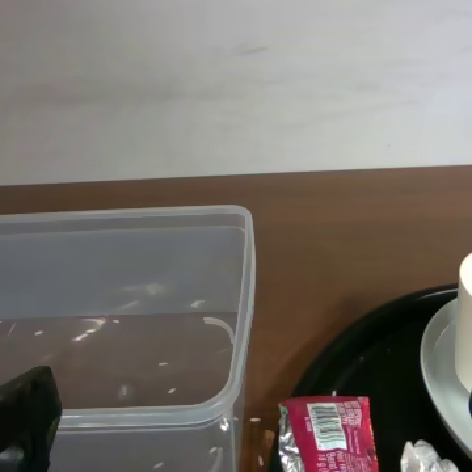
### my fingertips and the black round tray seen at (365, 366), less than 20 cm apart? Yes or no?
No

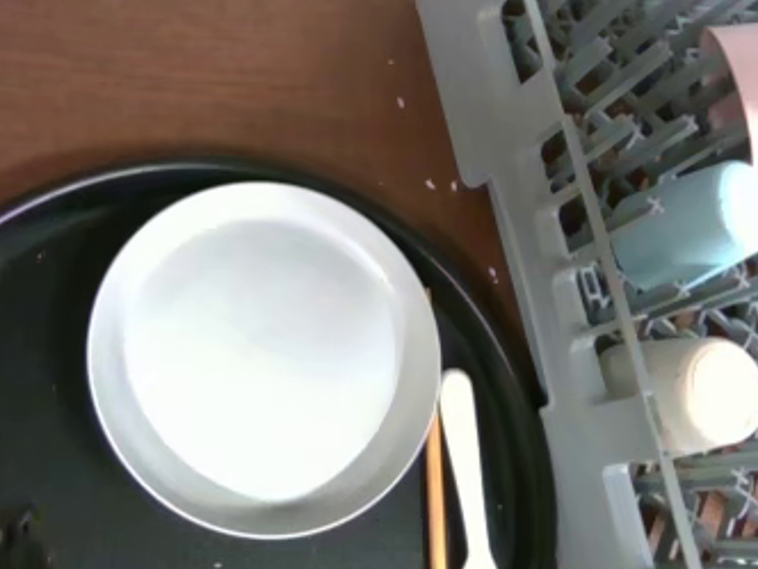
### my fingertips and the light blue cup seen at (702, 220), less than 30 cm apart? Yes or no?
No

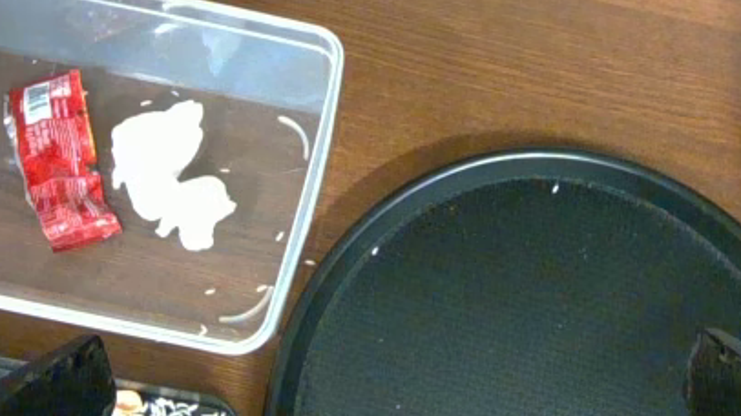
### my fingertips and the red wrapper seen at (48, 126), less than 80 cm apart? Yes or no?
Yes

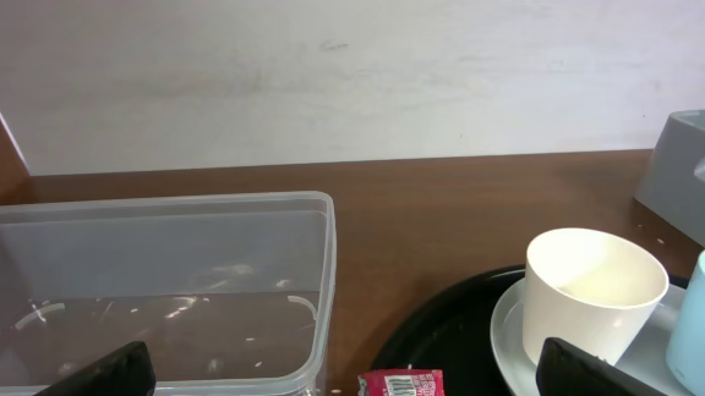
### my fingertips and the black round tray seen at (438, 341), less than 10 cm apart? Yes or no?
No

